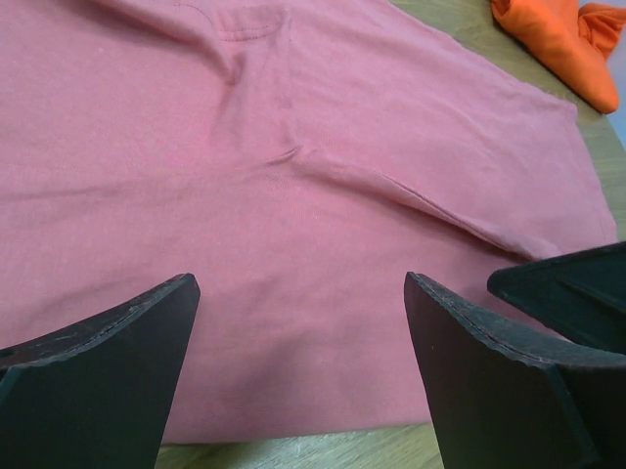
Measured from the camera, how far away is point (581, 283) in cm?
18.9

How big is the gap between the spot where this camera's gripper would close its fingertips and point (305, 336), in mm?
48

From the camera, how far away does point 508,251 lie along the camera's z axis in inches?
11.52

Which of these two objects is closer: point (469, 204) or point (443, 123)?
point (469, 204)

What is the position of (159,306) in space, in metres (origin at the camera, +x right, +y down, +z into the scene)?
(-0.047, 0.020, 0.116)

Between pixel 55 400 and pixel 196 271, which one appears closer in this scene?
pixel 55 400

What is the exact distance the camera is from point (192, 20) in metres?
0.21

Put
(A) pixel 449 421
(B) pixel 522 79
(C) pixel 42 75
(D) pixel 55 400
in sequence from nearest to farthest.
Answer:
(D) pixel 55 400, (A) pixel 449 421, (C) pixel 42 75, (B) pixel 522 79

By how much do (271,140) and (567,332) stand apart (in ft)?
0.61

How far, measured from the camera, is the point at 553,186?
1.238ft

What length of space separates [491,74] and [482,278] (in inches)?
9.78

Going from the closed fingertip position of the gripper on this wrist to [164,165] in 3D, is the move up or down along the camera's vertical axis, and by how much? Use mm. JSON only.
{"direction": "up", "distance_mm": 52}

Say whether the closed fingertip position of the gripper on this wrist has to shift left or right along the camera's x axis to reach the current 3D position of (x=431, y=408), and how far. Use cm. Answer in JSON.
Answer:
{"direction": "right", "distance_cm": 4.3}

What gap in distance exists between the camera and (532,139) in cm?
39.3

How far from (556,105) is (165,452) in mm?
527

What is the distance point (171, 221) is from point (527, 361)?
151 mm

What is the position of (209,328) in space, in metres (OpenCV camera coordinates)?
(-0.046, 0.038, 0.165)

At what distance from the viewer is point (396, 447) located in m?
0.19

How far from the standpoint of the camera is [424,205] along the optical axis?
0.25 metres

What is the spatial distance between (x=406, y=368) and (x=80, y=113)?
0.667ft

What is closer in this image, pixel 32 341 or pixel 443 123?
pixel 32 341

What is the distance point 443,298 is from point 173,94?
168 mm

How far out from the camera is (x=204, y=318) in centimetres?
16.6

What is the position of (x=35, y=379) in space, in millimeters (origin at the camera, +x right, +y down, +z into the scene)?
(-48, 24, 66)

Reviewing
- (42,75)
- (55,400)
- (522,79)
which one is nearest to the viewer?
(55,400)

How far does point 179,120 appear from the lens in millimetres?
194

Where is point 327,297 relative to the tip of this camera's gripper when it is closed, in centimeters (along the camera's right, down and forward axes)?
(1.2, 1.4, 5.0)
